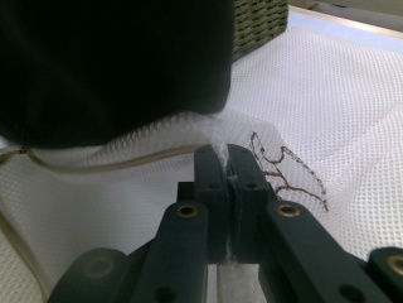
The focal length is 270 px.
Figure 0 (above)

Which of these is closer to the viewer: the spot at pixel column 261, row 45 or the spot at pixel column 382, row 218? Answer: The spot at pixel column 382, row 218.
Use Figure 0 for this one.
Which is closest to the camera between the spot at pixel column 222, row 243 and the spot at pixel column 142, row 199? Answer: The spot at pixel column 222, row 243.
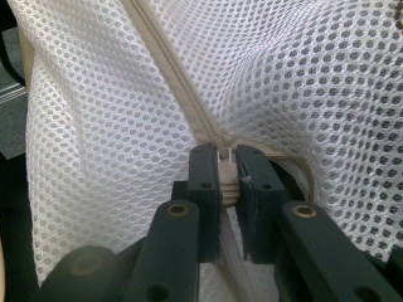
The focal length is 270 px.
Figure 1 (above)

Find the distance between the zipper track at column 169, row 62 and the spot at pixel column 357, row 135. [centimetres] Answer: 8.0 cm.
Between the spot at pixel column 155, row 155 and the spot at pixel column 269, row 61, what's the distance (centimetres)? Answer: 6.0 cm.
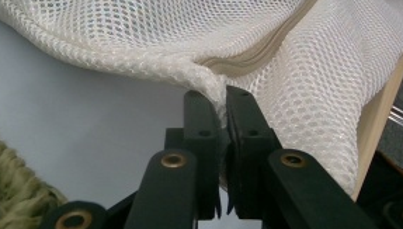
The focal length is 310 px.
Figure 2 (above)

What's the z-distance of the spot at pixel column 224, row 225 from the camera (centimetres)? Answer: 19.2 cm.
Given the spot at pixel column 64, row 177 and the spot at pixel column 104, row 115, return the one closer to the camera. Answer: The spot at pixel column 64, row 177.
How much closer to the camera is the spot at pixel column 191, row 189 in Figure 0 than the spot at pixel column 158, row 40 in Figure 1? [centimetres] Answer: 3.3 cm.
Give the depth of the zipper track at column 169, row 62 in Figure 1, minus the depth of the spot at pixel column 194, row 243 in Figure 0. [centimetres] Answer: 6.0 cm.
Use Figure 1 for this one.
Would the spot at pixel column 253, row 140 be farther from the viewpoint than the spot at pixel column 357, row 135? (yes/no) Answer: Yes.
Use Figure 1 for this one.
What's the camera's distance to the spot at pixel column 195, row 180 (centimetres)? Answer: 8.0 cm.
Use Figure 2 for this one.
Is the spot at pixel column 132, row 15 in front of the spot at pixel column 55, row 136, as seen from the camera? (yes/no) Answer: Yes.
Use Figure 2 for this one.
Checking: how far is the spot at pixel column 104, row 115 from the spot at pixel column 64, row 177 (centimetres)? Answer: 5.1 cm.
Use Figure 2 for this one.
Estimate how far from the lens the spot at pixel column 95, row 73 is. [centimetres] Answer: 23.8 cm.
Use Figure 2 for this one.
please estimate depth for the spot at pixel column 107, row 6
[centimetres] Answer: 16.4 cm.
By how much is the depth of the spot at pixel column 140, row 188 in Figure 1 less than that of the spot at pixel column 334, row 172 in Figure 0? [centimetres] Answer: 11.6 cm.
